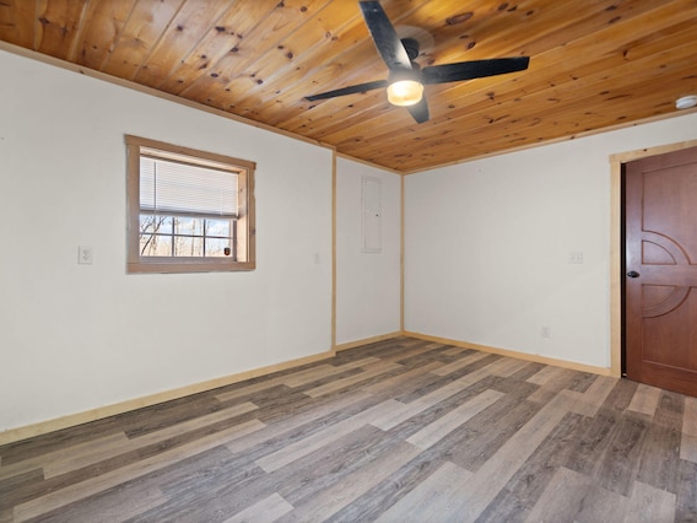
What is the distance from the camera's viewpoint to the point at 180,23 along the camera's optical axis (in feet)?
6.81

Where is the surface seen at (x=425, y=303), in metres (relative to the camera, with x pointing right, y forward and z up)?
(1.09, 5.10, -0.60)

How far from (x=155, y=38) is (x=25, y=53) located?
3.00 feet

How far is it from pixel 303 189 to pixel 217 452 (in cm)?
265

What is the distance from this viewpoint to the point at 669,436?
2.29 metres

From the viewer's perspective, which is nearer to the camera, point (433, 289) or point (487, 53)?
point (487, 53)

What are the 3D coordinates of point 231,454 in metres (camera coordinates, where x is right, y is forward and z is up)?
(-0.69, 2.14, -1.14)

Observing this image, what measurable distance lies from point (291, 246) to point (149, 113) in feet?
5.57

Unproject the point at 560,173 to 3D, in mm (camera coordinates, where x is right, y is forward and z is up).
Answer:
(2299, 3858, 951)

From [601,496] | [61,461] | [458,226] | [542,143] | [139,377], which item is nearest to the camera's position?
[601,496]

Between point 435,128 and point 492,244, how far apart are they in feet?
5.52

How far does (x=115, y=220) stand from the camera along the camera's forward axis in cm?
272

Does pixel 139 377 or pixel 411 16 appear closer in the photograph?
pixel 411 16

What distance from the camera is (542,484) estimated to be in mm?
1836

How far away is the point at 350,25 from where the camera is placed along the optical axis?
203cm

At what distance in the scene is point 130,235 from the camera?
9.12 ft

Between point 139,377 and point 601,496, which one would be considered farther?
point 139,377

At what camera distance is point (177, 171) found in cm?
312

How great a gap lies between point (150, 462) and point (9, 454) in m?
0.87

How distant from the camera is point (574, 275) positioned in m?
3.75

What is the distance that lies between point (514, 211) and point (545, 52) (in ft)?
7.29

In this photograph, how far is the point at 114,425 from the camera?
2.53 meters

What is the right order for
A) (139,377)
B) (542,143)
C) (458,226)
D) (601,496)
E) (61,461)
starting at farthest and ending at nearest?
(458,226)
(542,143)
(139,377)
(61,461)
(601,496)
